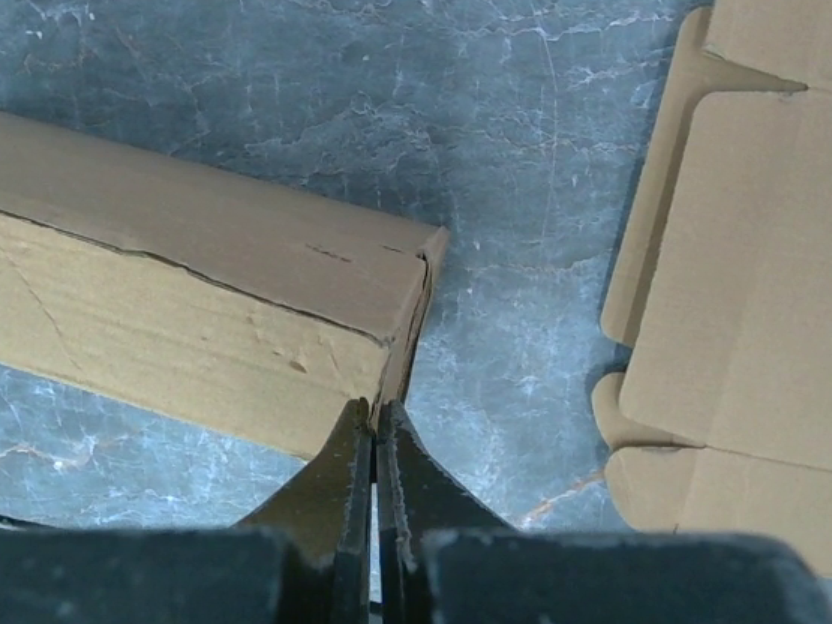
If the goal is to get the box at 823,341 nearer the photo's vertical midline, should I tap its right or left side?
right
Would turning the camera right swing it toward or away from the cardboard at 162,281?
away from
